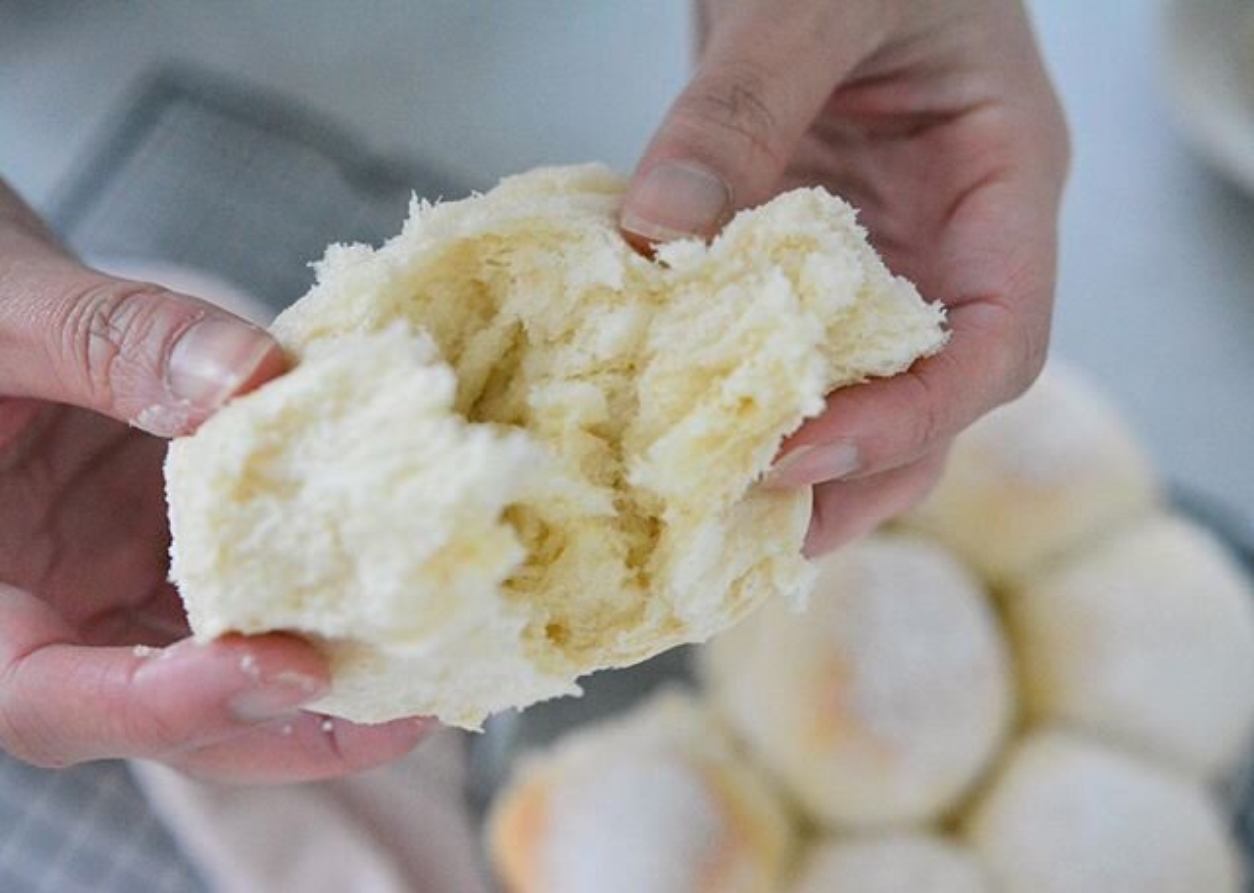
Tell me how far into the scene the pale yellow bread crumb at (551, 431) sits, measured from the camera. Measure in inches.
around 13.0 in

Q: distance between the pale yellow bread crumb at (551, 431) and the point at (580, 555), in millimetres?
around 19 mm

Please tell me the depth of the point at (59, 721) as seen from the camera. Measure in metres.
around 0.351 m

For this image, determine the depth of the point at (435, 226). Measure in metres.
around 0.336 m

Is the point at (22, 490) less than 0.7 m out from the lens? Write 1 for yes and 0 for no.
1

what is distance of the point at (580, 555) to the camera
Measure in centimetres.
around 33.0 cm

